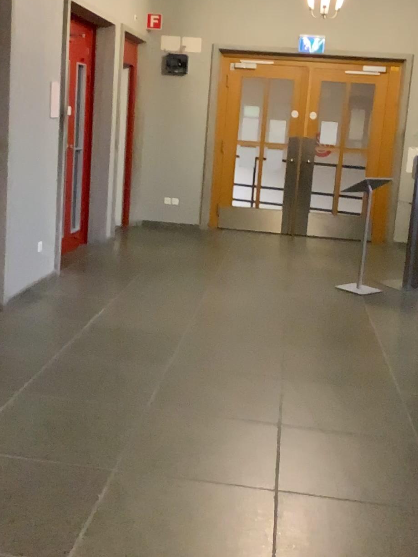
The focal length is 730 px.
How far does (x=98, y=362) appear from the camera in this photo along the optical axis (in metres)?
4.37

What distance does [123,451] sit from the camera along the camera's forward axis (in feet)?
10.8

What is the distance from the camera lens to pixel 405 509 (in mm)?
3001

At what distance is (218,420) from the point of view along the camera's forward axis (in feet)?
12.2

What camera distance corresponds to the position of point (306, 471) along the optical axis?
10.7 ft

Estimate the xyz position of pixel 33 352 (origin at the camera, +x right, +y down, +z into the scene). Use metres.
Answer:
(-1.05, 0.44, 4.45)

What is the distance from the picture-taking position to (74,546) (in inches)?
102

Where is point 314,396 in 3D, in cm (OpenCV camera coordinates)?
(58, 65, 410)

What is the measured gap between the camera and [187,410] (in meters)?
3.79

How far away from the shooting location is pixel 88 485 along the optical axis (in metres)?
2.99

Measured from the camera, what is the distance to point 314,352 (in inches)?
191
